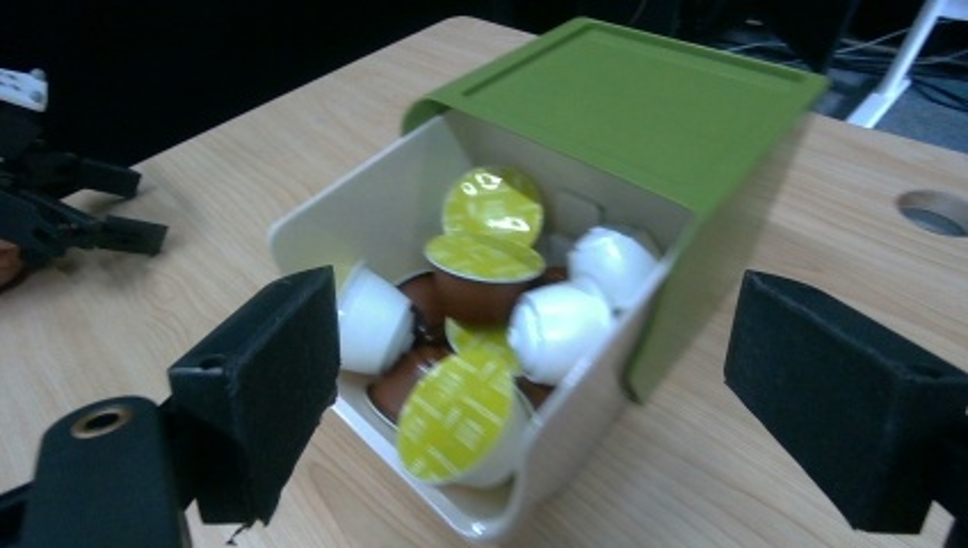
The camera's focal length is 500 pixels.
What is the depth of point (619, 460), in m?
0.238
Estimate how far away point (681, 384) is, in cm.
26.2
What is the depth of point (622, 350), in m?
0.173
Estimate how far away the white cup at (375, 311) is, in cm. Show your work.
Physical size ≈ 4.3 cm
Opposite edges: (375, 275), (375, 373)
Apparent size = 373 − 275 = 98 px
Depth = focal length × physical size / apparent size = 500 × 4.3 / 98 = 21.9 cm
